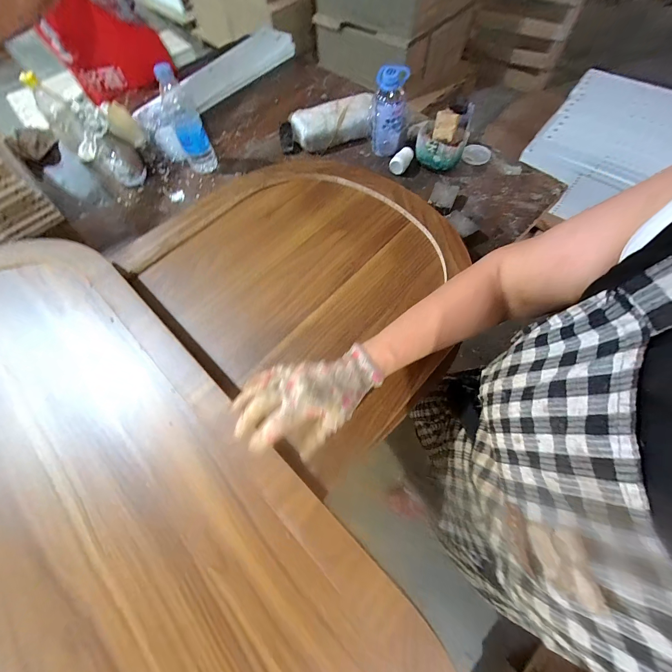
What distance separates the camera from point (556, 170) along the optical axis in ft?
4.14

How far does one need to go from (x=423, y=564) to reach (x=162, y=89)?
154.6 cm

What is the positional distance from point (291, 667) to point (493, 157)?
0.93m

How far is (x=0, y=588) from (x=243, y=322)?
0.40 m

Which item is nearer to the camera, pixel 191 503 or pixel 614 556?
pixel 614 556

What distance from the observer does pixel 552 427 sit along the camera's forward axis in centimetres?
21.5

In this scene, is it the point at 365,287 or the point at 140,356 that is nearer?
the point at 140,356

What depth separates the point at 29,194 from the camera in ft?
2.16

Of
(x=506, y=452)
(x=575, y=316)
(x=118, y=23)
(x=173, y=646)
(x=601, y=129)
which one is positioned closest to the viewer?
(x=575, y=316)

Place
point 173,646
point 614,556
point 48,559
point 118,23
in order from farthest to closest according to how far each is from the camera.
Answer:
point 118,23, point 48,559, point 173,646, point 614,556

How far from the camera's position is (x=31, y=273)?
52.9cm

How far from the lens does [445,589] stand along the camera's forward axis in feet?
3.34

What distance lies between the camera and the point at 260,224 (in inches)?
22.87

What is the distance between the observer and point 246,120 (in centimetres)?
84.8

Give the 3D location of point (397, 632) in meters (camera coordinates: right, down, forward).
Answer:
(0.059, 0.285, 0.293)

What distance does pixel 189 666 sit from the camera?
0.991 ft

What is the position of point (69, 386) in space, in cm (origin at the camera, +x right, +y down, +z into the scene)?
(-37.6, 7.2, 43.1)

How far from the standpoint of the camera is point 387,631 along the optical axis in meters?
0.29

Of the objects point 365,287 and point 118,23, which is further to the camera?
point 118,23

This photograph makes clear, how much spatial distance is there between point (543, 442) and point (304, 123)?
0.83 m

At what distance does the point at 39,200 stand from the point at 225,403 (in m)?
0.70

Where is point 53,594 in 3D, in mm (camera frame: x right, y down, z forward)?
(-304, 278, 328)

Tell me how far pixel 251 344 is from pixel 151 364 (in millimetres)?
139
